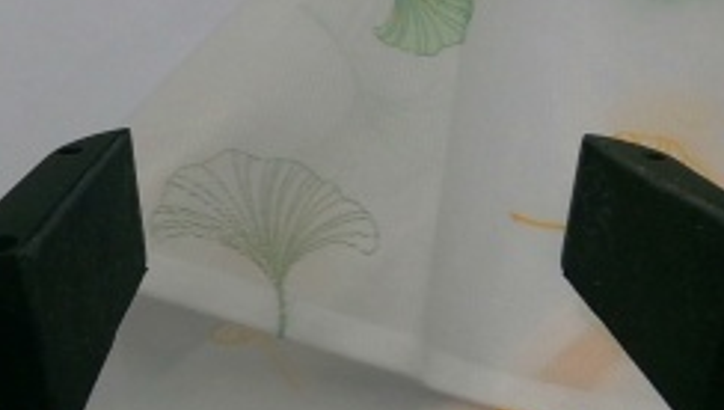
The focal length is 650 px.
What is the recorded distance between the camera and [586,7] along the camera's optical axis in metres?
0.242

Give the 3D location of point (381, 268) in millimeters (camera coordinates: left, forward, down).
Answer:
(-5, 168, 16)

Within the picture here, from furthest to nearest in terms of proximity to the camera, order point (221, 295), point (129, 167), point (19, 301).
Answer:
point (221, 295) → point (129, 167) → point (19, 301)

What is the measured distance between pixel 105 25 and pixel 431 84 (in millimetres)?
132

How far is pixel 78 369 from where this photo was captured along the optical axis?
0.082 m

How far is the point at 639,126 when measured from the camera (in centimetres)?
21.3

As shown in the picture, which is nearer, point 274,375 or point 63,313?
point 63,313

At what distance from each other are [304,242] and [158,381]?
57mm

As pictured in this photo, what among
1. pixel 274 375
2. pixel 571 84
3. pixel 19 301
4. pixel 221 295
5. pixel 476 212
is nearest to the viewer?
pixel 19 301

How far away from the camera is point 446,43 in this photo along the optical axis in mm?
200

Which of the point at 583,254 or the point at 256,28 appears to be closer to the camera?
the point at 583,254

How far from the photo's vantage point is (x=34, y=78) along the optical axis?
224mm

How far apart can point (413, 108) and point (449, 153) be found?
0.98 inches

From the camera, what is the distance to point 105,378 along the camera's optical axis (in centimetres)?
17.1

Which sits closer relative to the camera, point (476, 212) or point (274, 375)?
point (274, 375)

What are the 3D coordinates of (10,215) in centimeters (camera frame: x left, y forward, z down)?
(4.3, 7.6, 0.1)

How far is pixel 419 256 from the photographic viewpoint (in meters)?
0.175

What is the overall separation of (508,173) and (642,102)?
0.055 meters

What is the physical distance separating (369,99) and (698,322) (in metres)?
0.117

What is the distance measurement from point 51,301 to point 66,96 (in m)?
0.168

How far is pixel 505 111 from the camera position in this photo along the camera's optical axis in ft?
0.706

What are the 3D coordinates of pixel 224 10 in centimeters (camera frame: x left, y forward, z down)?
(5.3, 24.3, -7.5)

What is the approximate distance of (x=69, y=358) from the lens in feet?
0.260
